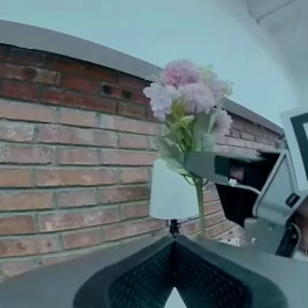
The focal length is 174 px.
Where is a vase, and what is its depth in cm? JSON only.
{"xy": [171, 190], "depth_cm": 49.0}
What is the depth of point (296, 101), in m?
2.315
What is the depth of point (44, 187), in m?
0.393
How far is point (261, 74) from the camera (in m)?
1.237
